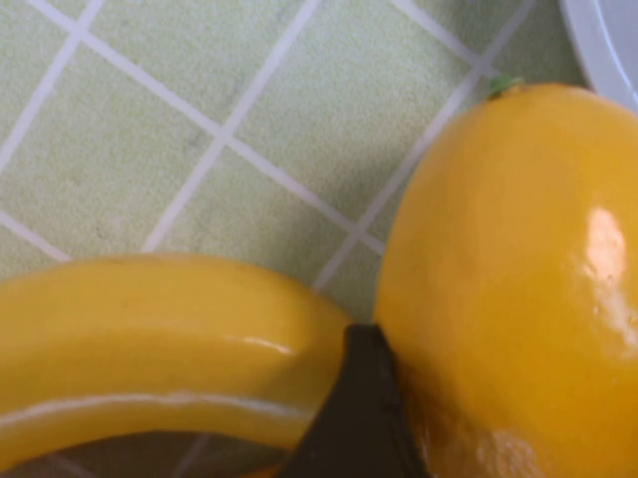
[request] From the camera, how far is pixel x=272, y=264?
[reply] 0.149 metres.
[request] Kindly provide the distance between pixel x=575, y=411 and pixel x=584, y=461.
[reply] 0.008 metres.
[request] Which would the camera see as farther away: pixel x=189, y=104 or pixel x=462, y=224?
[reply] Pixel x=189, y=104.
[request] Relative to the camera, is pixel x=584, y=461 farther off than pixel x=58, y=197?
[reply] No.
[request] the depth at pixel x=313, y=330?
[reply] 0.125 metres.
[request] At what distance from the camera does pixel x=575, y=411 appear?
[reply] 0.090 metres.
[request] Find the distance between pixel x=58, y=197 and pixel x=462, y=224.
[reply] 0.100 metres.
